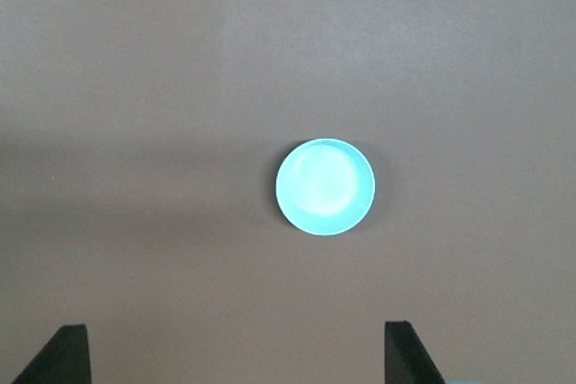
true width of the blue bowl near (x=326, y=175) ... 12 centimeters.
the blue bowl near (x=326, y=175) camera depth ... 64 centimeters.
